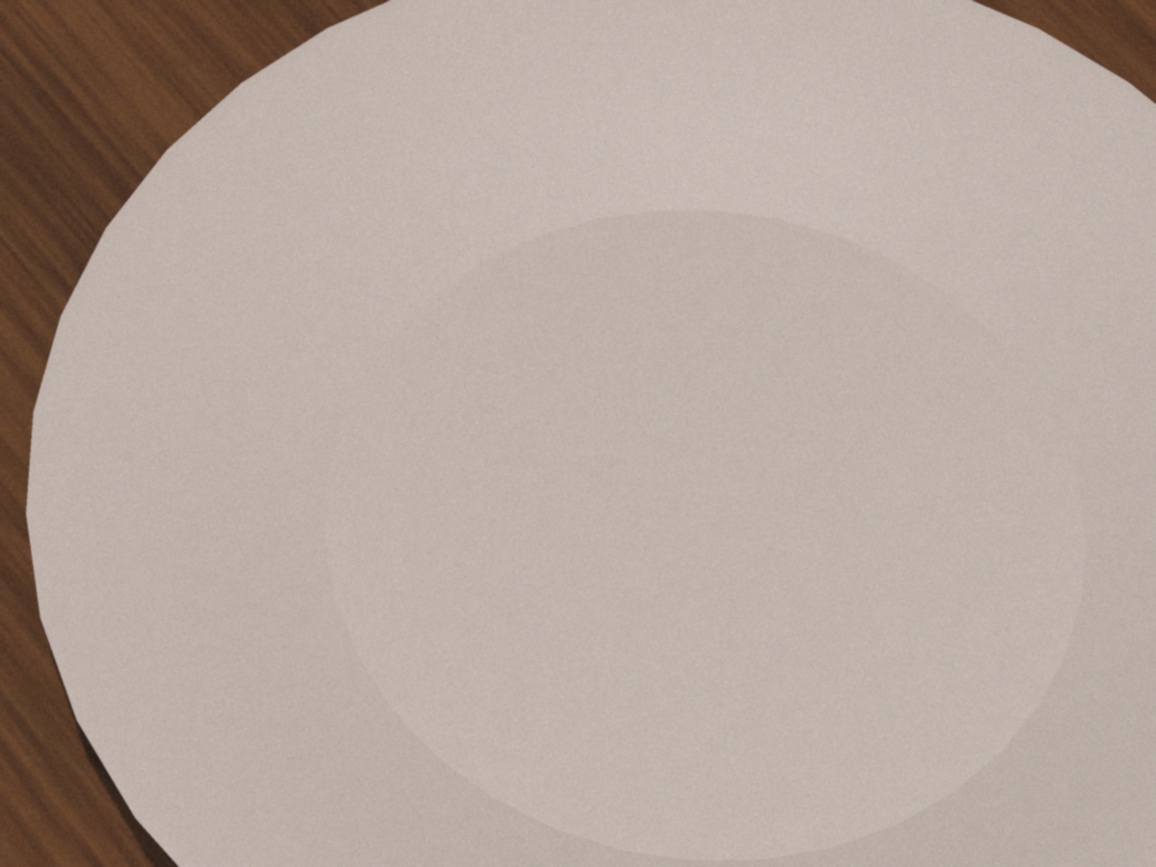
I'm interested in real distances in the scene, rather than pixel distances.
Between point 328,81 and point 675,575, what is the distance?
11.7 centimetres

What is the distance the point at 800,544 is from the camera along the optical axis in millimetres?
565

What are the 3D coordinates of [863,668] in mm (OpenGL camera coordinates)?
(50, -41, -551)

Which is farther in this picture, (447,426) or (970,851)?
(447,426)

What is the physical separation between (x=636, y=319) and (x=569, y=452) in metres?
0.032

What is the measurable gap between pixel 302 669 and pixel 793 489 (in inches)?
3.75

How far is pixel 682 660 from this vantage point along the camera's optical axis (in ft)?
1.807

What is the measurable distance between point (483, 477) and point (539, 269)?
47 millimetres

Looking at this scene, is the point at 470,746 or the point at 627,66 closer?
the point at 470,746

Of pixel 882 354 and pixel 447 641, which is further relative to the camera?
pixel 882 354

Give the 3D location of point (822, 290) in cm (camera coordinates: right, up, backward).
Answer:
(4.6, 2.7, -59.5)

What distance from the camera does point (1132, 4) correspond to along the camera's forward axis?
2.107 feet

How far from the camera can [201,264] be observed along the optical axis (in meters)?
0.577

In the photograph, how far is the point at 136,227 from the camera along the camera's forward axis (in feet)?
1.884

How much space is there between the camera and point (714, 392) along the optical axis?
582 mm

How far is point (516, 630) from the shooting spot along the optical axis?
553 millimetres

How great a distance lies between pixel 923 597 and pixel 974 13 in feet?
0.398

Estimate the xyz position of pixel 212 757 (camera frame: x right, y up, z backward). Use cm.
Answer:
(-6.0, -5.3, -52.3)

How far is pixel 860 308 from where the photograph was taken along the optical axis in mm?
593

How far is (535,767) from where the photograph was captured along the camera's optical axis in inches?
21.20

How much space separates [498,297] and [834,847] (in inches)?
4.95
